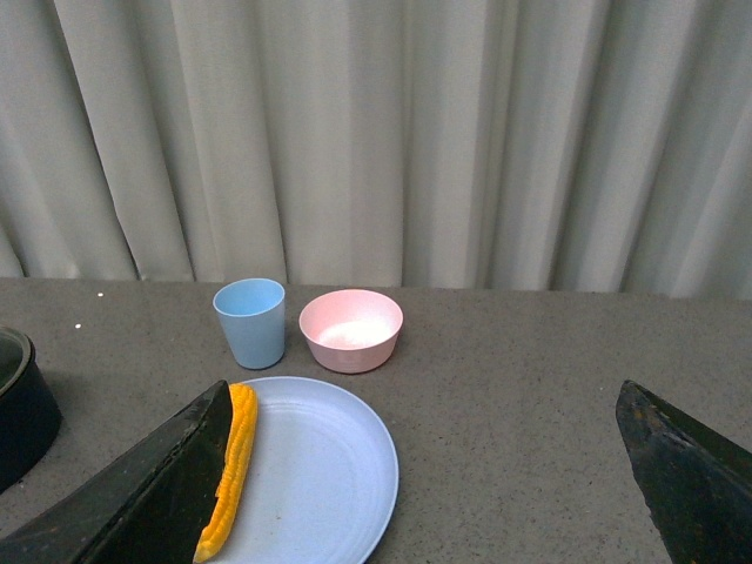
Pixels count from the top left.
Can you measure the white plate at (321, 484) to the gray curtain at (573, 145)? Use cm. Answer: 48.9
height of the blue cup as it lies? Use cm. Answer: 8.2
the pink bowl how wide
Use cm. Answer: 10.9
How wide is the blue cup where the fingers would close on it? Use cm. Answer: 6.7
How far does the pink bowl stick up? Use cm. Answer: 4.3
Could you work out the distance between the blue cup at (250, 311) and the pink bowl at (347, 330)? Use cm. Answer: 11.9
